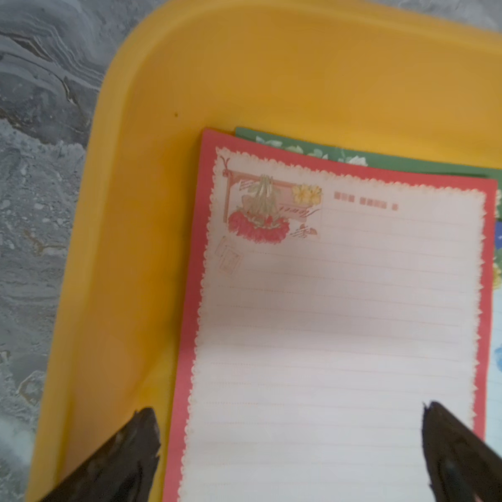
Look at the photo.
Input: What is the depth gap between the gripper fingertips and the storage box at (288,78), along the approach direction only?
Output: The approach-axis offset between the TCP and the storage box at (288,78) is 7.5 cm.
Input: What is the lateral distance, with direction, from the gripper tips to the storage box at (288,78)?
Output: The side offset from the fingertips to the storage box at (288,78) works out to 0.1 cm to the left.
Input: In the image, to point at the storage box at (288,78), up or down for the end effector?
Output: To line up on the storage box at (288,78), the camera view shows the gripper should go up.
